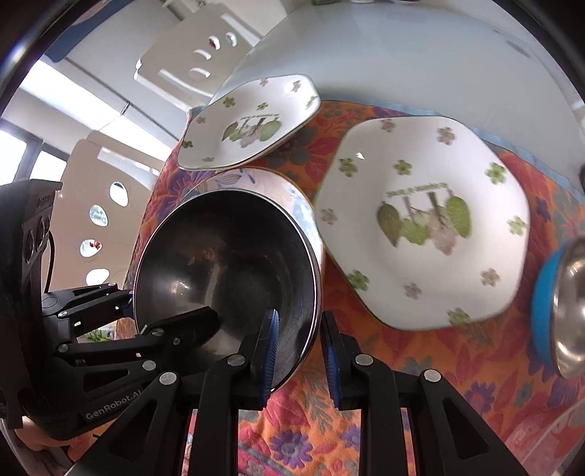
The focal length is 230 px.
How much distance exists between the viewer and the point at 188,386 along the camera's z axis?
6.3 cm

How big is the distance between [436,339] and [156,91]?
0.61 m

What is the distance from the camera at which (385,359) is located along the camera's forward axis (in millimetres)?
157

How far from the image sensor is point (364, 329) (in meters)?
0.17

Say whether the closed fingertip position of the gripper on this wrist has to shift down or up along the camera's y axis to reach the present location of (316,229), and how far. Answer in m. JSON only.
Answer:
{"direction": "up", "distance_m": 0.057}

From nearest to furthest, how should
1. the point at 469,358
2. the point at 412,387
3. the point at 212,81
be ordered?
the point at 412,387 < the point at 469,358 < the point at 212,81

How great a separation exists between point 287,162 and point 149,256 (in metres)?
0.15

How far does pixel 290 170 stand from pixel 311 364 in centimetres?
18.1

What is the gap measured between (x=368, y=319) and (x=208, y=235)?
137 millimetres

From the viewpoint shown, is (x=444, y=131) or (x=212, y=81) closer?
(x=444, y=131)

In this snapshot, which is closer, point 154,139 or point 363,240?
point 363,240

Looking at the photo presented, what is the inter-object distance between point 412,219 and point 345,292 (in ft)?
0.27

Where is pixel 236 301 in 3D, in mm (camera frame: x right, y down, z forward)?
(-43, 32, 161)

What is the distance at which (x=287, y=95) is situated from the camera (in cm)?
21.7

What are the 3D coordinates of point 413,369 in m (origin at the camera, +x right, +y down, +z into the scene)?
(0.095, 0.089, 0.146)

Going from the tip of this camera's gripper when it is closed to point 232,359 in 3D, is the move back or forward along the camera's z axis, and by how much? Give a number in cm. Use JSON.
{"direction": "back", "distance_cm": 5.3}

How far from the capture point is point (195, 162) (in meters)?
0.23

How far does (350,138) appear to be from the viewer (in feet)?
0.54

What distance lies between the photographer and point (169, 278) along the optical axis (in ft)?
0.48

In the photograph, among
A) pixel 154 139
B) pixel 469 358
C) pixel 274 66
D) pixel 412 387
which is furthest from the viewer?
pixel 154 139

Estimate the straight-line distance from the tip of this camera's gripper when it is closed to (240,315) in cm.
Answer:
5.0

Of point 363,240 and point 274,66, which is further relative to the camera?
point 274,66

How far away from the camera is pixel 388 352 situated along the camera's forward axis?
15.7 centimetres

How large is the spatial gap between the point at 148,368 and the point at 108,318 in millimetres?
67

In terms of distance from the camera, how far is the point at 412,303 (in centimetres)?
14.3

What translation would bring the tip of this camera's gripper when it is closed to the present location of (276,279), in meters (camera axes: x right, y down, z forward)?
(-0.013, -0.022, 0.024)

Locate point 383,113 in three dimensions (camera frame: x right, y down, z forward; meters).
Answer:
(0.099, -0.159, 0.197)
